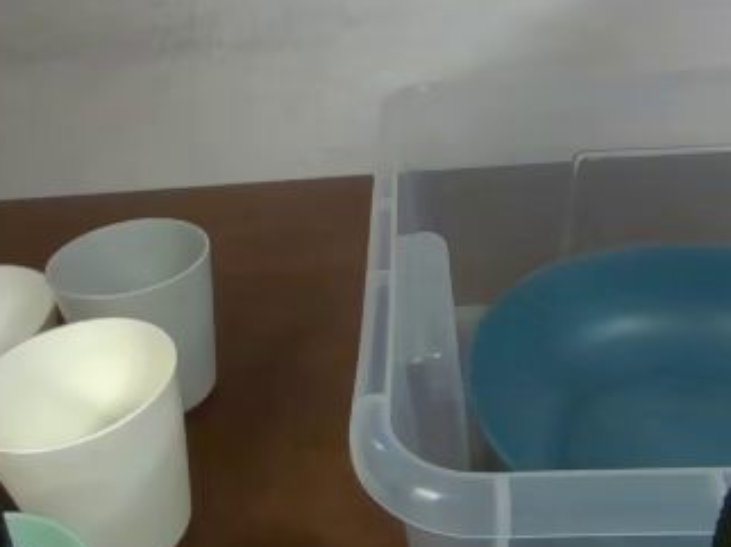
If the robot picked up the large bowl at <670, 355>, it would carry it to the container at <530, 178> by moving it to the left in the frame.
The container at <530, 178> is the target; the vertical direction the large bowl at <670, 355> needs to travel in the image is up.
